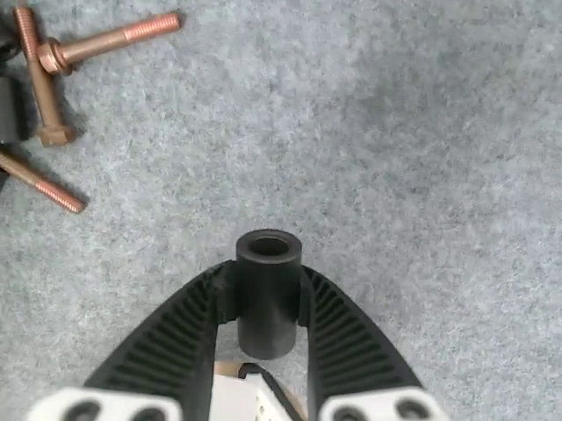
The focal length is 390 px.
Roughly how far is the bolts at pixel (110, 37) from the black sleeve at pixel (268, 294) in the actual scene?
17.4 centimetres
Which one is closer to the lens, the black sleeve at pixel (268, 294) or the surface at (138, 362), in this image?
the surface at (138, 362)
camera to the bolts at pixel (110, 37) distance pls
21.2 centimetres
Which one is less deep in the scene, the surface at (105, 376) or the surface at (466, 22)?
the surface at (105, 376)
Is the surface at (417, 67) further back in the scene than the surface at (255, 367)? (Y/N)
N
